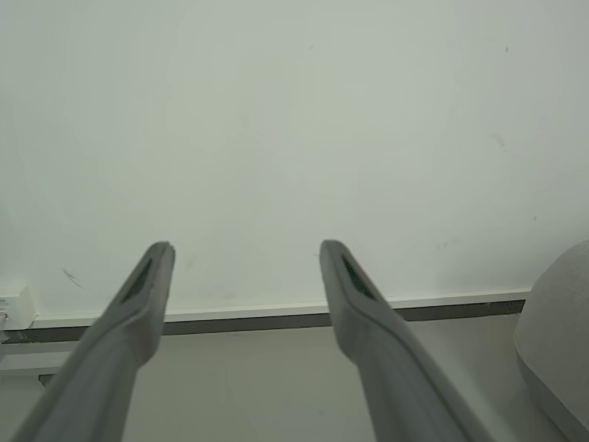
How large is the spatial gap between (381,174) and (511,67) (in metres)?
0.297

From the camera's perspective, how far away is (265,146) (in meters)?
0.699

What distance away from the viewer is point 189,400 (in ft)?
2.231

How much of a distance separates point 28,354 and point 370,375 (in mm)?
834

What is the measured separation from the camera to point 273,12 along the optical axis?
1.999 feet

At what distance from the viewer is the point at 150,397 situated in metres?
0.678

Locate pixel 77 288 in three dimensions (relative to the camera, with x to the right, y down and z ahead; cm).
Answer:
(-48.7, 15.4, 75.1)

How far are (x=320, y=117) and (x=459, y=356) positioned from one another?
591 mm

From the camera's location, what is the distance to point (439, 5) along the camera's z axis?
0.654m

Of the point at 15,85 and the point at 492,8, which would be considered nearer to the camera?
the point at 15,85

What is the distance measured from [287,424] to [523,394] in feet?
1.513

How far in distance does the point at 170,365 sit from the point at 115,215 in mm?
346

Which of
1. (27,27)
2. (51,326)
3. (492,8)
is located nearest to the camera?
(27,27)

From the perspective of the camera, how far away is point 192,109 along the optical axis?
2.122ft

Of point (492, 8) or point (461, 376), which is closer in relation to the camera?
point (492, 8)

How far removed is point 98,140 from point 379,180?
1.828 ft

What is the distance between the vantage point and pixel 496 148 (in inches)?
30.90

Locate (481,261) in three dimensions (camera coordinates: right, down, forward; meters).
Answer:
(0.425, 0.093, 0.898)

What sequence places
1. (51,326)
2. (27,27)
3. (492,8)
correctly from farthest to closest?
(51,326), (492,8), (27,27)

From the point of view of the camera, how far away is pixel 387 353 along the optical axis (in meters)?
0.076

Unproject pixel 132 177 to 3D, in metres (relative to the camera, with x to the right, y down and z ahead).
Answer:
(-0.317, -0.085, 0.675)

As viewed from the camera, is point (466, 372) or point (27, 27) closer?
point (27, 27)

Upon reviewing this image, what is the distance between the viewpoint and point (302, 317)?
0.873 m
